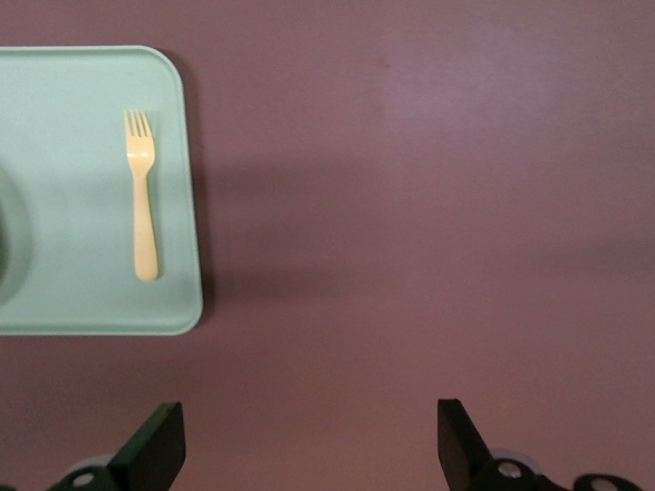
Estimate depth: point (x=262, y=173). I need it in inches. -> Around 15.6 inches
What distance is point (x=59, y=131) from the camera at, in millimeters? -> Around 393 millimeters
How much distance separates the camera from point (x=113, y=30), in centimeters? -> Around 37.0 centimeters
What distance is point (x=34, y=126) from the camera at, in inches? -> Around 15.5 inches
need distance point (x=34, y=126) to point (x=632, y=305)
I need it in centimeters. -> Around 58.8 centimeters
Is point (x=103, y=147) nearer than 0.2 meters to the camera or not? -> No
